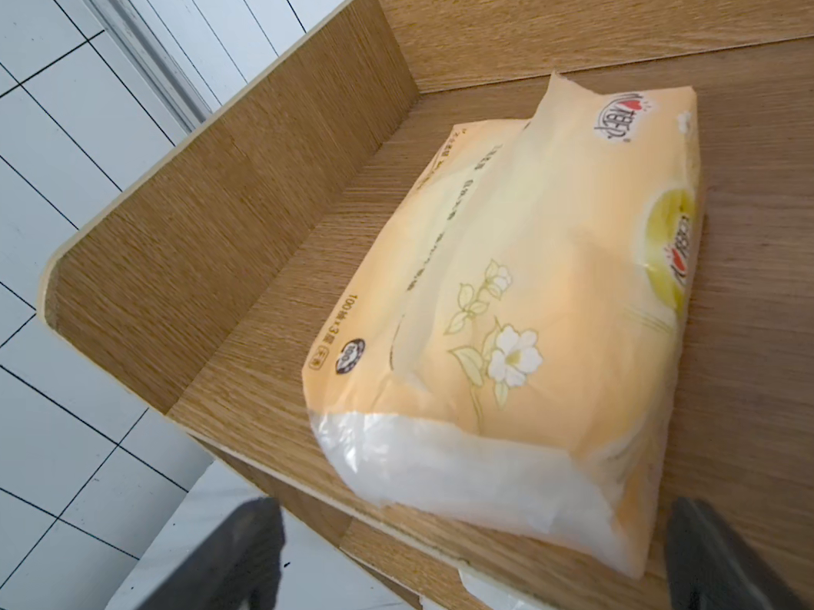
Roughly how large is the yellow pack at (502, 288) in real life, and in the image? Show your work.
Real size ≈ 11.8 cm
Edges: (466, 520), (530, 119)
Apparent size = sqrt((530 - 466)^2 + (520 - 119)^2) = 406 px
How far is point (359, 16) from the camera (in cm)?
33.4
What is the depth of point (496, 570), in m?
0.14
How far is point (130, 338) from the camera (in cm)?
22.9
